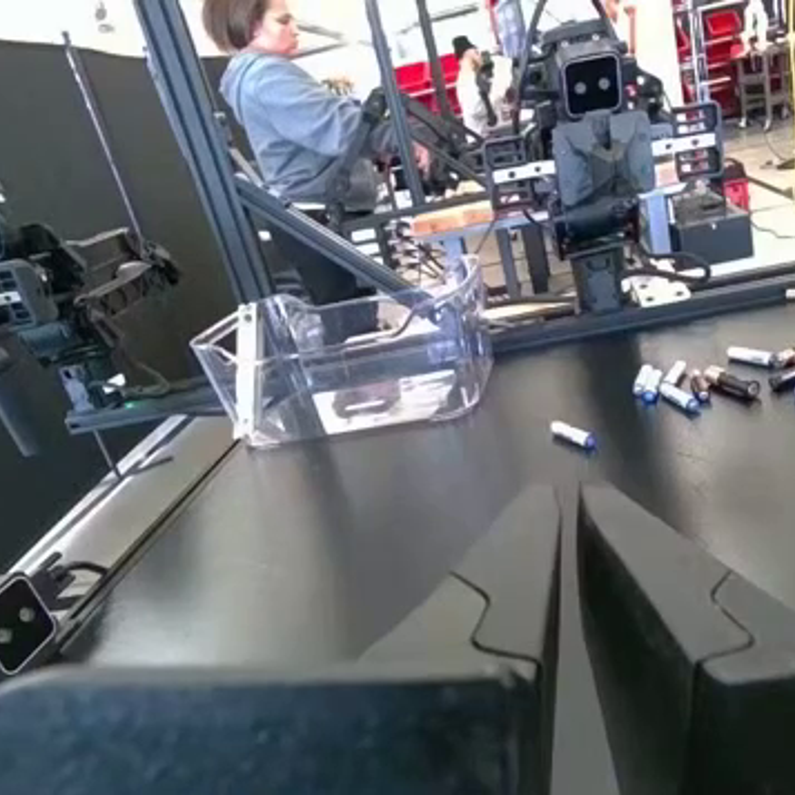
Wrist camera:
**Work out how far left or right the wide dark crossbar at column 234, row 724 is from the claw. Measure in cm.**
2.3 cm to the left.

